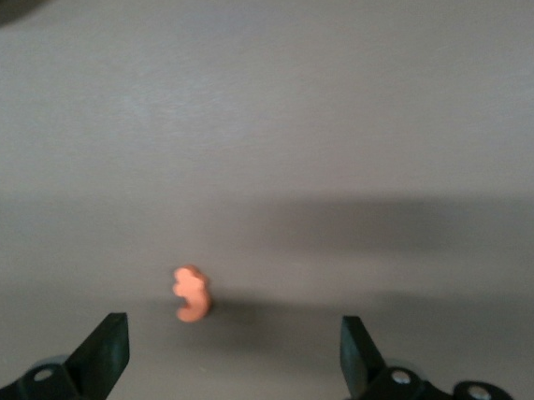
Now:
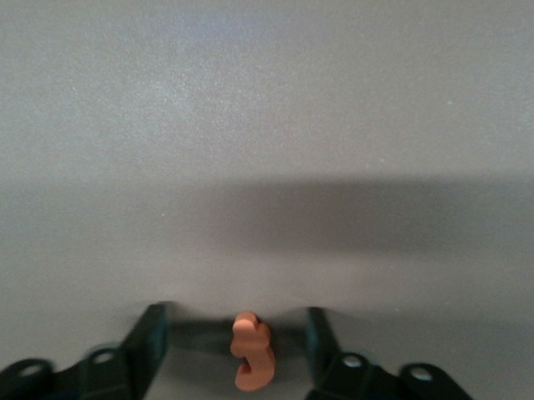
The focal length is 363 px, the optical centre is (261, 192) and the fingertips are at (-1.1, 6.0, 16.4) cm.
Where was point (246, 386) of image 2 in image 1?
[185, 317]
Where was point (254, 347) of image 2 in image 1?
[191, 288]
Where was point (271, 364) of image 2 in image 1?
[205, 301]
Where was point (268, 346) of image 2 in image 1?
[203, 288]
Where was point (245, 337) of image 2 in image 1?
[184, 280]
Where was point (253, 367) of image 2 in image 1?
[191, 304]
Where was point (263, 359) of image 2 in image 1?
[198, 297]
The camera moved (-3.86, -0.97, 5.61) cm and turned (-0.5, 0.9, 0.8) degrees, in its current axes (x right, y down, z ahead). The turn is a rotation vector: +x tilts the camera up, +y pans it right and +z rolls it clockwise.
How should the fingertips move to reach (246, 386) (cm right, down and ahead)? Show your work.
Same point in image 1: (185, 317)
Lens distortion: small
With the camera's turn undone = (185, 317) rotated by (0.5, -0.9, -0.8) degrees = (181, 315)
Parallax in y = 315 − 386 = -71 px
Pixels from centre = 315 − 192 = 123 px
Depth = (focal length × move down − pixels from centre × move ahead) / parallax = (363 × (-0.97) − 123 × 5.61) / (-71) = (-352.11 − 690.03) / (-71) = -1042.14 / (-71) = 14.7 cm
Right of the camera = (x − centre x) × depth / focal length = (246 − 261) × 14.7 / 363 = -0.6 cm
Down from the camera = (y − centre y) × depth / focal length = (386 − 192) × 14.7 / 363 = 7.9 cm
From the fingertips = (right, down, depth) − fingertips = (-0.6, 7.9, 14.7) − (-1.1, 6.0, 16.4) = (0.5, 1.9, -1.7) cm
Would closing now pinch that exact spot? maybe
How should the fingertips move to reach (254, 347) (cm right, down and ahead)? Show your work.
Same point in image 1: (191, 288)
Lens distortion: small
With the camera's turn undone = (191, 288) rotated by (0.5, -0.9, -0.8) degrees = (187, 286)
Parallax in x = 187 − 254 = -67 px
Pixels from centre = 187 − 261 = -74 px
Depth = (focal length × move right − pixels from centre × move ahead) / parallax = (363 × (-3.86) − (-74) × 5.61) / (-67) = (-1401.18 − (-415.14)) / (-67) = -986.04 / (-67) = 14.7 cm
Right of the camera = (x − centre x) × depth / focal length = (254 − 261) × 14.7 / 363 = -0.3 cm
Down from the camera = (y − centre y) × depth / focal length = (347 − 192) × 14.7 / 363 = 6.3 cm
From the fingertips = (right, down, depth) − fingertips = (-0.3, 6.3, 14.7) − (-1.1, 6.0, 16.4) = (0.8, 0.3, -1.7) cm
Would closing now pinch that exact spot? yes
